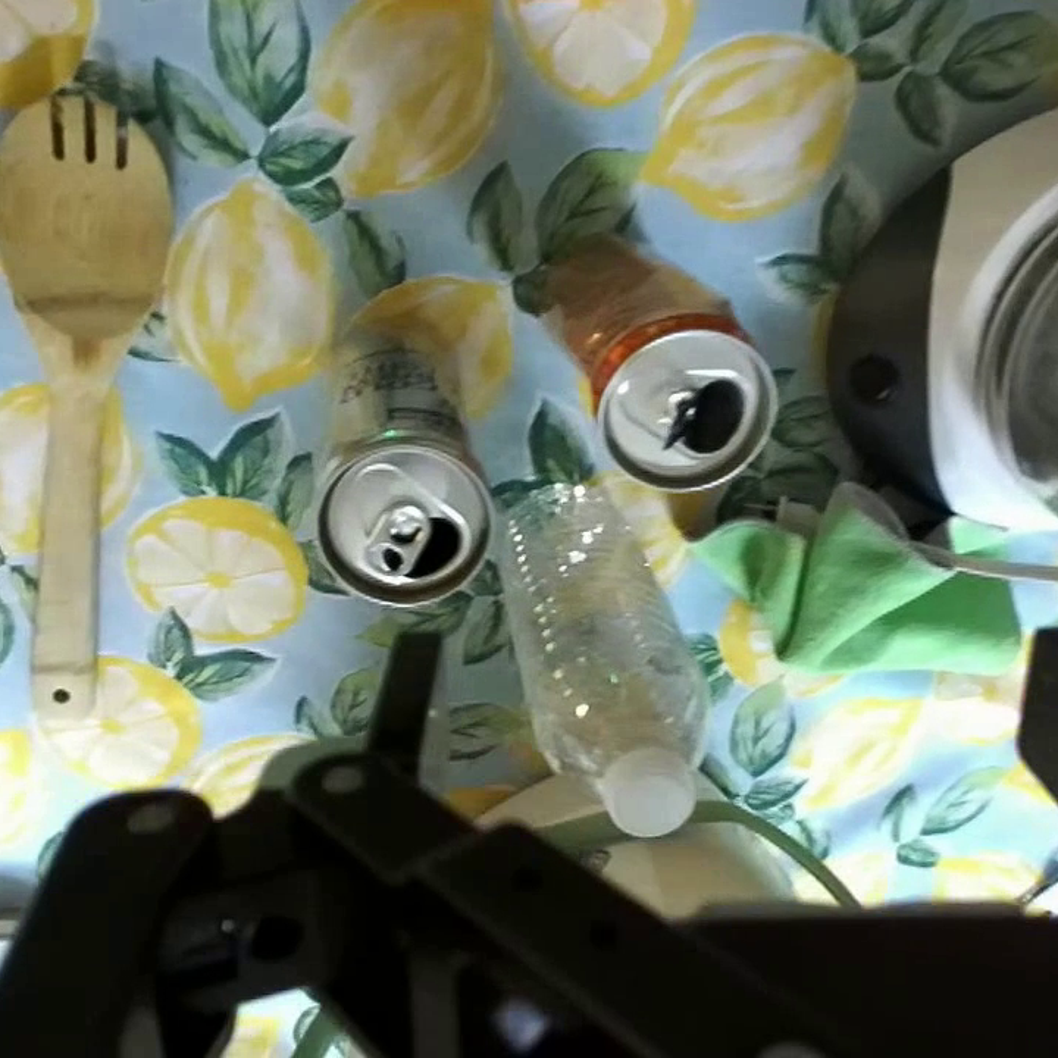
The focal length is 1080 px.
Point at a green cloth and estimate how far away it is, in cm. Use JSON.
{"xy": [867, 612], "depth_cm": 48.8}
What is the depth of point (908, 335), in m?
0.45
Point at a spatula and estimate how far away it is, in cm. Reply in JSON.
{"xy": [84, 200], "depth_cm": 40.7}
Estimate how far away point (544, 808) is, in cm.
52.9
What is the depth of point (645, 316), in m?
0.32
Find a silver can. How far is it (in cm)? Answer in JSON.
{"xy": [404, 512], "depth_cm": 32.4}
